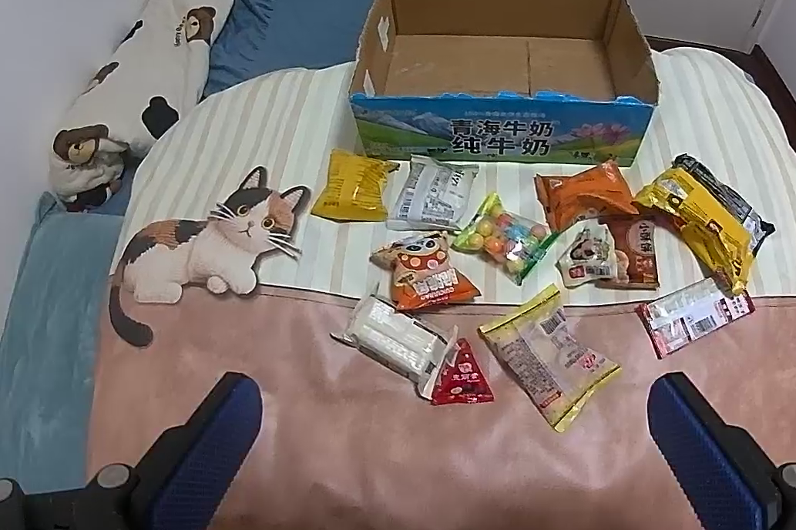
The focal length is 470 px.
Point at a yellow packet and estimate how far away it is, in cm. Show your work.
Location: (353, 196)
Opposite edges: (347, 222), (363, 155)
Apparent size = sqrt((363 - 347)^2 + (222 - 155)^2) = 69 px
Physical size ≈ 8.0 cm
Distance from the camera = focal length * physical size / apparent size = 470 * 8.0 / 69 = 54.5 cm
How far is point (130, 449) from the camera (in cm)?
38.2
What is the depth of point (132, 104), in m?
0.904
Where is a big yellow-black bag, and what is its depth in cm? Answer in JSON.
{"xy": [706, 211], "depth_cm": 47.2}
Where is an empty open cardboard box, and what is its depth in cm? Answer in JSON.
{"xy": [502, 65], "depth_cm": 63.3}
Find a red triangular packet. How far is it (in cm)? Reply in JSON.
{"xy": [463, 377], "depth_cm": 43.6}
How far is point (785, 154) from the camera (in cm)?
54.0
